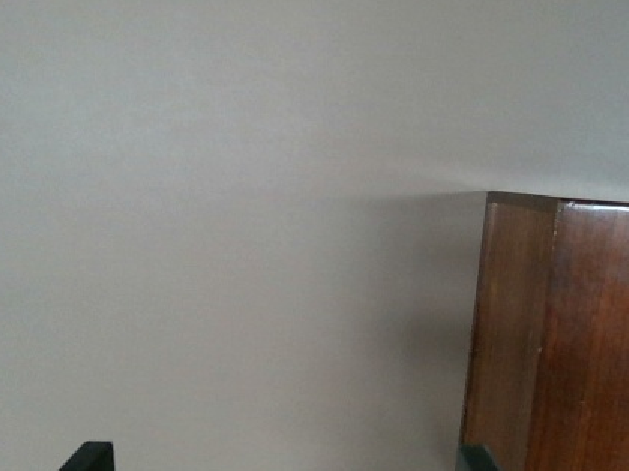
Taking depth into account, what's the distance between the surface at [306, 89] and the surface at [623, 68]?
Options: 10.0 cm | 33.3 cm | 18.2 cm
33.3 cm
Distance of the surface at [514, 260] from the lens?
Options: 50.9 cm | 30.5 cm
50.9 cm
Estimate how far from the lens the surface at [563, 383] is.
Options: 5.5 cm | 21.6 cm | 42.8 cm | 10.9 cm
42.8 cm
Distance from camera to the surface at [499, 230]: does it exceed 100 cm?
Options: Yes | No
No
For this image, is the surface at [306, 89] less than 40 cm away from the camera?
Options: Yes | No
No
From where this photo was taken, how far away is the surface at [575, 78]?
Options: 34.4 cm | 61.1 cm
61.1 cm
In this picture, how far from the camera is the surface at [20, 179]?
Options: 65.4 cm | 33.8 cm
65.4 cm
